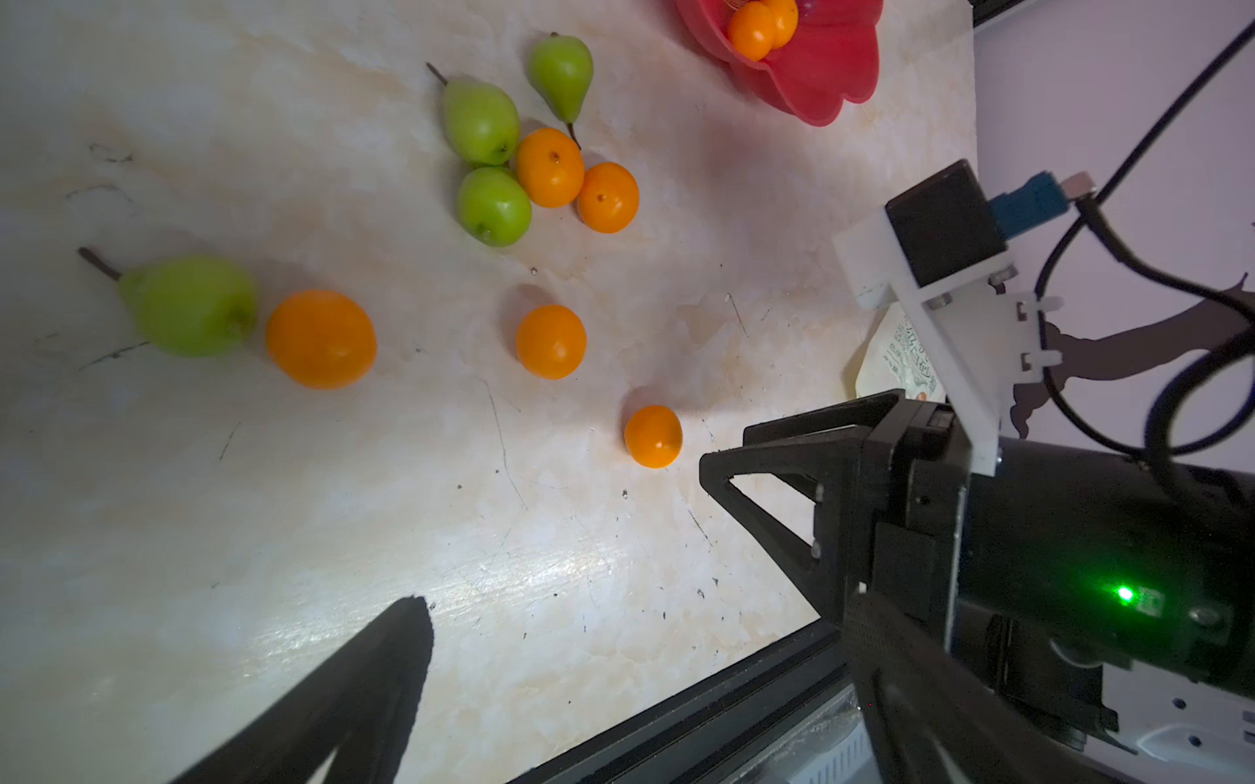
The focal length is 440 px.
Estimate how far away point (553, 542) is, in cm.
22.4
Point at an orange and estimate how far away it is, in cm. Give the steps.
Pixel: (652, 436)
Endpoints: (623, 437), (682, 437)
Apparent size = 682 − 623 = 59 px
Actual size ≈ 3.2 cm
Depth = focal length × actual size ÷ apparent size = 440 × 3.2 ÷ 59 = 23.9 cm
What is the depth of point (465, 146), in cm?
18.5
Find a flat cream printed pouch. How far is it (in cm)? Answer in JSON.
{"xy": [897, 360], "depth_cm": 42.2}
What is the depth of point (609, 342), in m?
0.248
